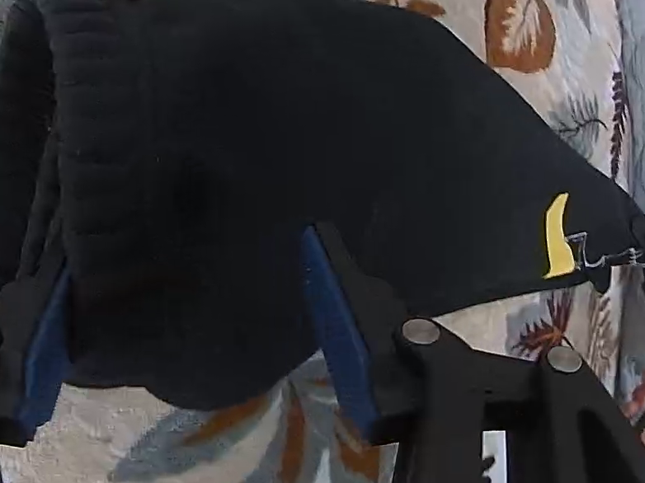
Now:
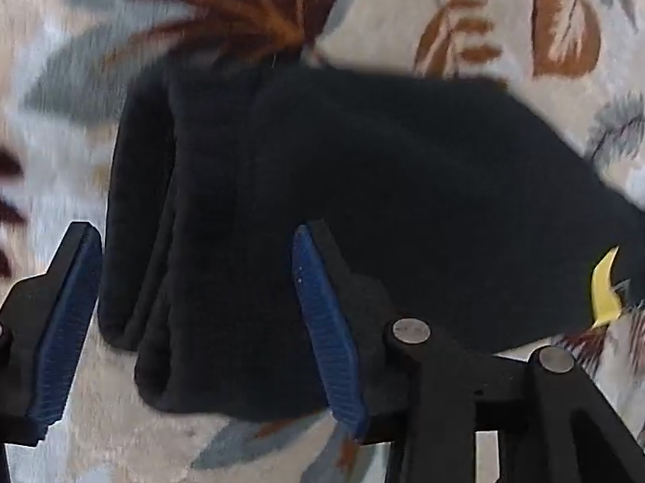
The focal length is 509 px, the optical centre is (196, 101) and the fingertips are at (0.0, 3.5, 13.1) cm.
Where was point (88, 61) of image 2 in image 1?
out of view
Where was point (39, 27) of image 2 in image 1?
out of view
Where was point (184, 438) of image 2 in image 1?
[99, 445]
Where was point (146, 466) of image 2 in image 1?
[56, 477]
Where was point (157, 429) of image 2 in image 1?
[68, 434]
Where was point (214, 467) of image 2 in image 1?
[134, 480]
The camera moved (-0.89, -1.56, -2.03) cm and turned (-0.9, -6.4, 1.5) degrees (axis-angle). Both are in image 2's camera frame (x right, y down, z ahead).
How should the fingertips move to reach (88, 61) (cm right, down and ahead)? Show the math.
Match in image 1: out of view, so can't triangulate
Depth by eye ~ 17.8 cm
Right of the camera = (x - centre x) * depth / focal length = (88 - 196) * 17.8 / 509 = -3.8 cm
Down from the camera = (y - centre y) * depth / focal length = (61 - 101) * 17.8 / 509 = -1.4 cm
Offset = (right, down, depth) - fingertips = (-3.8, -1.4, 17.8) - (0.0, 3.5, 13.1) = (-3.8, -4.9, 4.7) cm
Would the fingertips close on that exact spot? no
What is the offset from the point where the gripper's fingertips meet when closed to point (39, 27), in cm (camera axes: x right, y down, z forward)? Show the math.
Match in image 1: out of view, so can't triangulate
Depth by eye ~ 17.2 cm
Right of the camera ~ -5.5 cm
Down from the camera ~ -2.6 cm
Offset = (right, down, depth) - fingertips = (-5.5, -2.6, 17.2) - (0.0, 3.5, 13.1) = (-5.5, -6.1, 4.1) cm
Would the fingertips close on that exact spot? no
